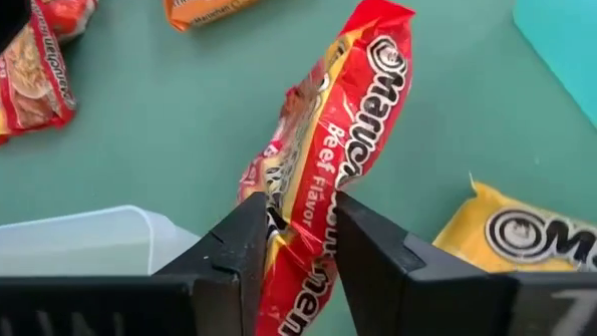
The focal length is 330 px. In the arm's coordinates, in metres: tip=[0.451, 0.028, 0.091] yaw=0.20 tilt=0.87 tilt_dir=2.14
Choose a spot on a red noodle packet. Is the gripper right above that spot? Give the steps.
Red noodle packet: at (331, 176)
Going straight down, the gripper lands at: (306, 211)
Offset right in the picture ≈ 0.012 m
Offset up in the picture ≈ 0.007 m
Picture right, in the arm's axes = (cos(yaw), sin(yaw)) = (cos(0.20), sin(0.20)) = (0.980, 0.199)
Picture up, in the arm's axes = (-sin(yaw), cos(yaw)) = (-0.199, 0.980)
Move = offset right × picture right + offset up × picture up = 0.012 × (0.980, 0.199) + 0.007 × (-0.199, 0.980) = (0.010, 0.009) m
Target = tip + move = (0.451, 0.028) + (0.010, 0.009) = (0.461, 0.037) m
Distance to move = √(0.010² + 0.009²) = 0.013 m
Lined up (within 0.02 m)? 0.013 < 0.02, so yes
